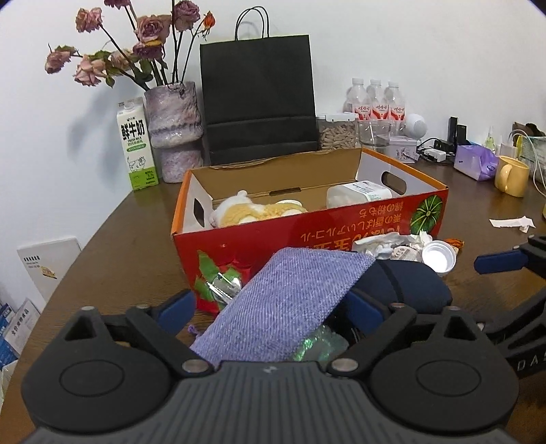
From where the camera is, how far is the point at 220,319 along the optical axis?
173mm

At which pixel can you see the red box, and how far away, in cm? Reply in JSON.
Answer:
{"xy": [307, 235], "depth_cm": 24.7}

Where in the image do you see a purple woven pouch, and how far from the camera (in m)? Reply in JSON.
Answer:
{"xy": [287, 300], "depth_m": 0.160}

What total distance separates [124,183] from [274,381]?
795 mm

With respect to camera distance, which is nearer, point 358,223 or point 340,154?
point 358,223

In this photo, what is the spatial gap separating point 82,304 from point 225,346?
0.229 metres

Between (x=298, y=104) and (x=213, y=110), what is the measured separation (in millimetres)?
197

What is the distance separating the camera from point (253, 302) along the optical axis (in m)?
0.174

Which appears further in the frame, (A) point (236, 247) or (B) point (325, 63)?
(B) point (325, 63)

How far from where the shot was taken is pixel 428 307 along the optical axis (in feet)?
0.578

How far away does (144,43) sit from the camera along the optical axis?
34.7cm

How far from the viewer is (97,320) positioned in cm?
7.4

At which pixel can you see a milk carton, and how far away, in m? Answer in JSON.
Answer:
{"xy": [137, 143], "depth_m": 0.545}

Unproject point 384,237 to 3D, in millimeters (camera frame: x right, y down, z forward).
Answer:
(108, 8, 225)

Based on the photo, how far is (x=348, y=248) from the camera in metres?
0.269

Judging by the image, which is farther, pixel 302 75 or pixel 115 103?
pixel 115 103

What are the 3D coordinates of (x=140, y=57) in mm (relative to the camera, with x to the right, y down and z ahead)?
(-260, -343, 375)

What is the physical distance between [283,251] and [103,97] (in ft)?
2.332

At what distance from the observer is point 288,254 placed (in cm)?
22.4

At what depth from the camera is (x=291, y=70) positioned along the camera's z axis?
499 millimetres
